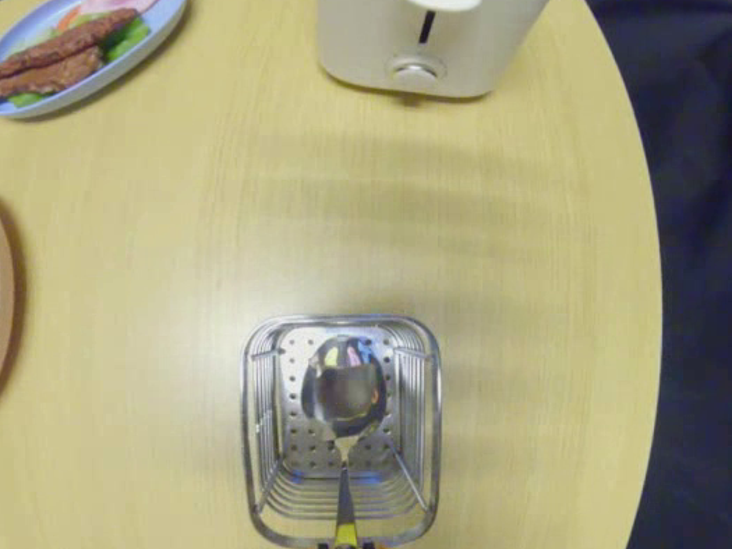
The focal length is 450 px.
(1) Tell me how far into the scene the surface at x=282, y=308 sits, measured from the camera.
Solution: around 10.5 inches
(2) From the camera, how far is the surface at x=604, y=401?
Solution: around 10.4 inches
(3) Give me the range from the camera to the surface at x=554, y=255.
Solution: around 11.3 inches
